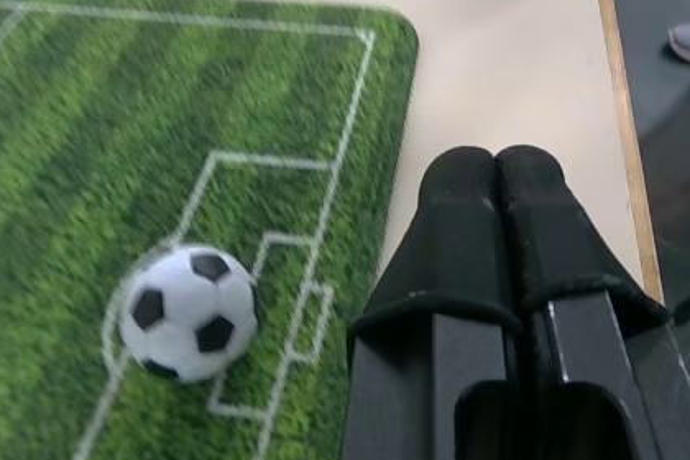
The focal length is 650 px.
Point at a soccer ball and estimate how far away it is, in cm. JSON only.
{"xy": [188, 314], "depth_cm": 11.5}
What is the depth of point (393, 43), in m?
0.184
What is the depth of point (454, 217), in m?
0.076
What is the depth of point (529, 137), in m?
0.162
